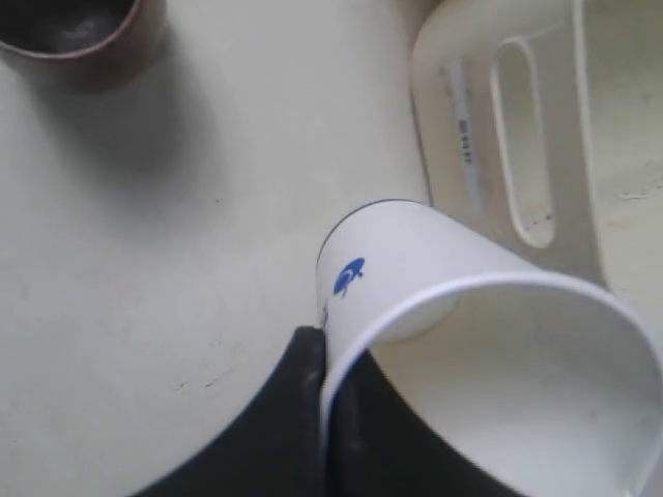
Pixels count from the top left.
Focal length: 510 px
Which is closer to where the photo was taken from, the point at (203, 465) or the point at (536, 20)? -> The point at (203, 465) sits closer.
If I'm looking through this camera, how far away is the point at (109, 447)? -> The depth is 27.2 centimetres.
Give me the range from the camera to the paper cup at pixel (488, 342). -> I'd say 15.6 centimetres.
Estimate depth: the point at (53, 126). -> The point at (53, 126) sits about 24.3 centimetres away.
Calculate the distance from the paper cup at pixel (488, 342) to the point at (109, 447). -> Roughly 21.7 centimetres.
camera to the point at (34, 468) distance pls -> It's 26.3 centimetres away.
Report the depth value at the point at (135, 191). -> It's about 25.7 centimetres away.
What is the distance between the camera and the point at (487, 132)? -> Maybe 21.8 centimetres.
